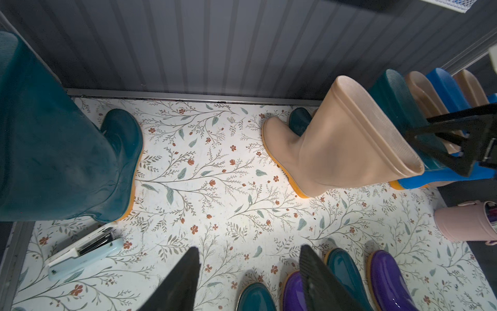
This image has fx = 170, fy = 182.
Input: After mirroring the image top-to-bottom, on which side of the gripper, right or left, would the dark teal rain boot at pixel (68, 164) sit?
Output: Left.
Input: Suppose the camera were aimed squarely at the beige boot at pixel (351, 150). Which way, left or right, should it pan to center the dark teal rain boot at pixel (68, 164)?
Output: Left.
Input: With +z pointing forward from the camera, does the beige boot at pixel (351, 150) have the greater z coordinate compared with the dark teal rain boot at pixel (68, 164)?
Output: Yes.
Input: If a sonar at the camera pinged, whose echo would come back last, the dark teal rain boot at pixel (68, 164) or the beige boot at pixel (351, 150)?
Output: The beige boot.
